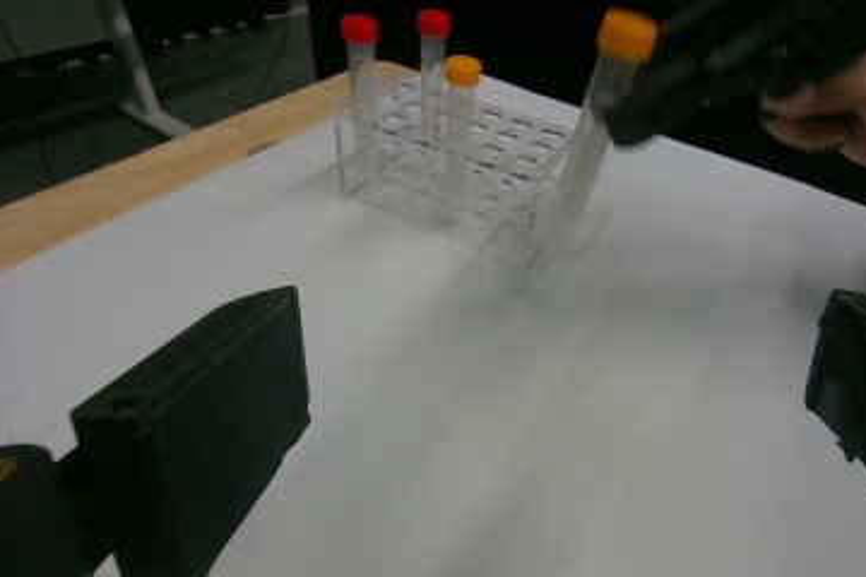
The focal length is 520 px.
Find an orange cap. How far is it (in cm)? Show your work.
Pixel: (626, 39)
Opposite edges: (603, 27), (653, 44)
Size in pixels = sqrt((653 - 603)^2 + (44 - 27)^2) = 53 px
Actual size ≈ 2.0 cm
Depth = focal length * actual size / size in pixels = 520 * 2.0 / 53 = 19.6 cm
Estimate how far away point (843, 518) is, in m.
0.253
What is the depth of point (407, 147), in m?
0.349
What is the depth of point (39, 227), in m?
0.364
